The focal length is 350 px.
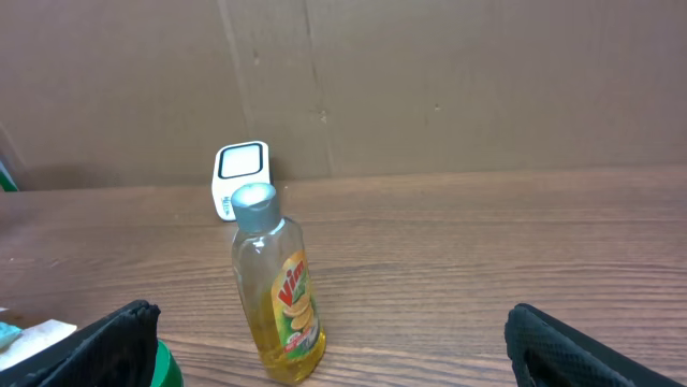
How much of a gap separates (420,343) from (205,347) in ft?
0.655

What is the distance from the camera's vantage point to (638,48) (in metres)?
0.474

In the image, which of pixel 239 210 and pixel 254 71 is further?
pixel 254 71

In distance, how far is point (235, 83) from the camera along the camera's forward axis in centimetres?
61.8

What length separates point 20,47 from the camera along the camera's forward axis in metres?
0.681

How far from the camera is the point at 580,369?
0.220ft

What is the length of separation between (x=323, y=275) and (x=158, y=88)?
1.664 ft

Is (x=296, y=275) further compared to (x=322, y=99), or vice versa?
(x=322, y=99)

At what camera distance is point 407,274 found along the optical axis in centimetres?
38.4

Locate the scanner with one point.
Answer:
[242,177]

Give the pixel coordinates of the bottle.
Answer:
(277, 290)

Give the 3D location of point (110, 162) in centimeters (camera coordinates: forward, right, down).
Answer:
(76.7, -51.2, -6.4)

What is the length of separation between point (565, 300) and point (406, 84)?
14.81 inches

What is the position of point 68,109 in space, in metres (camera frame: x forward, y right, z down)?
(0.724, -0.572, -0.174)

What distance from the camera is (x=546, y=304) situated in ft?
1.048

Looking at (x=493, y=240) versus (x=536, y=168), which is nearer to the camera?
(x=493, y=240)

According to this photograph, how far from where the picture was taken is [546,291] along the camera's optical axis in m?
0.334

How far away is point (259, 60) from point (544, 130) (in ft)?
1.574

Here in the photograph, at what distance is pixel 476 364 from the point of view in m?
0.276
